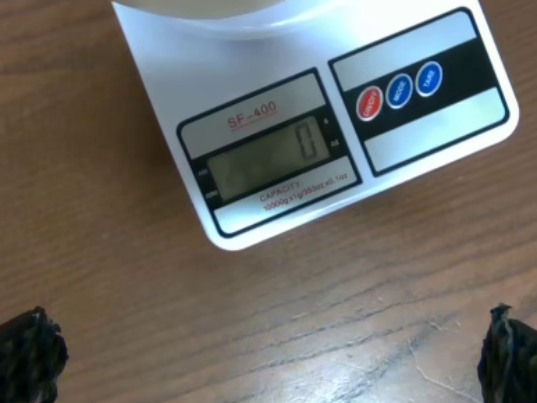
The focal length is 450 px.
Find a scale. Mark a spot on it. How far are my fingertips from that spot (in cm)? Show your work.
Where the fingertips would meet: pixel (270, 345), depth ≈ 9.5 cm
Scale: pixel (329, 93), depth ≈ 19.8 cm
Ahead = object depth - fingertip depth = 19.8 - 9.5 = 10.3 cm
Right of the fingertips ≈ 2.5 cm
Down from the fingertips ≈ -7.4 cm
Total distance = sqrt(ahead^2 + right^2 + down^2) = sqrt(10.3^2 + 2.5^2 + (-7.4)^2) = 12.9 cm
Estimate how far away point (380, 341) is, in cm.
20.9
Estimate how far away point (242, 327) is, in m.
0.21
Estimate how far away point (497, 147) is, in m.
0.21
